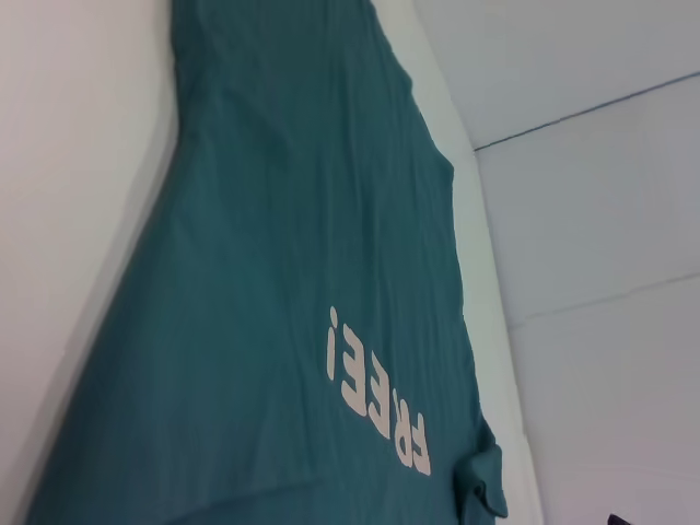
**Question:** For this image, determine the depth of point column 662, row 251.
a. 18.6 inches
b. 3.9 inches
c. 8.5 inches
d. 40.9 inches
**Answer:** d. 40.9 inches

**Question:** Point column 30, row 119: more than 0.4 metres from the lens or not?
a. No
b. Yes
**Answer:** a. No

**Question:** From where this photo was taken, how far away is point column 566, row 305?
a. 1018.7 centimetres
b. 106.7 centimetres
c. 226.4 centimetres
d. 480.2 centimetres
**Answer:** b. 106.7 centimetres

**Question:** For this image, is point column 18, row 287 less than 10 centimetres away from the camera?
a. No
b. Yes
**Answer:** a. No

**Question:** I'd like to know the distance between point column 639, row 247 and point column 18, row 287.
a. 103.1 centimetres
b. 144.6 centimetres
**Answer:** a. 103.1 centimetres

